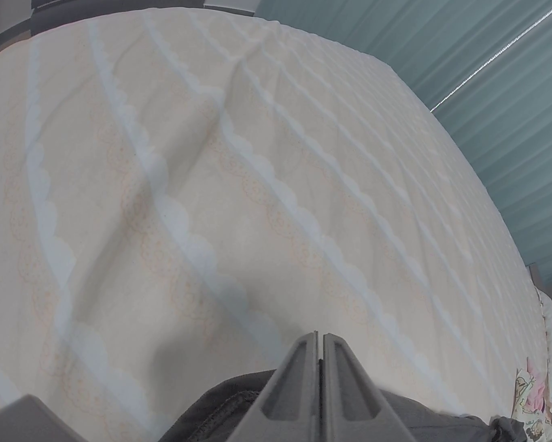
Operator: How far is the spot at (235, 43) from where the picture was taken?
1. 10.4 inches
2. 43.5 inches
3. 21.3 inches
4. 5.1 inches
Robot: 1
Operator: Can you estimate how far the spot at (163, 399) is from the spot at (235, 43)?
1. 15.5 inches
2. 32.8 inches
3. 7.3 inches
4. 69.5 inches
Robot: 1
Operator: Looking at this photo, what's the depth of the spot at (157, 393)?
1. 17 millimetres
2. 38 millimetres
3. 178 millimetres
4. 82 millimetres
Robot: 4
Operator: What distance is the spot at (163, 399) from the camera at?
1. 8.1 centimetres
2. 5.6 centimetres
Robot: 1
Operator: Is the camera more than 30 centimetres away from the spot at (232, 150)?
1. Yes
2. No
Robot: 2
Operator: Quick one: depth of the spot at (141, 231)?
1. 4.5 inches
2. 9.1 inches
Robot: 1
